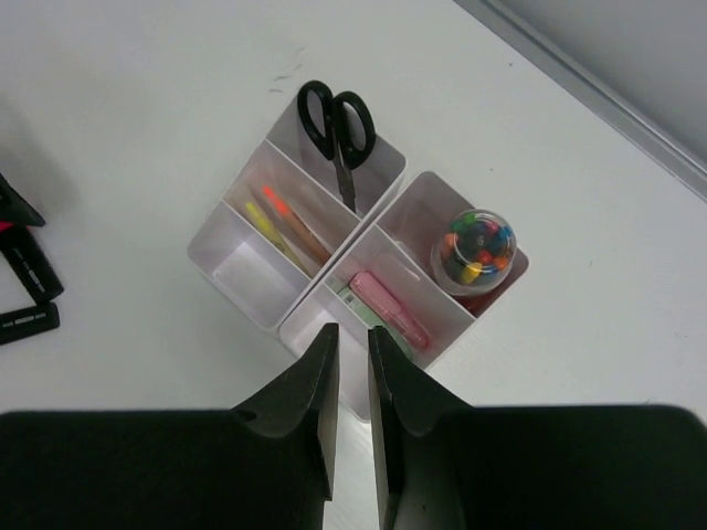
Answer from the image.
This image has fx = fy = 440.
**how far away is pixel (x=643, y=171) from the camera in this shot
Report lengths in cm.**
45.0

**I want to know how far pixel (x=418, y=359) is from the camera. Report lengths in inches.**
14.4

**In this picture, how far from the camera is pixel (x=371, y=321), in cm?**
37.8

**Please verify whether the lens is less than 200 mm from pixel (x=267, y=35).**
no

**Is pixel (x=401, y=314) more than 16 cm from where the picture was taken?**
yes

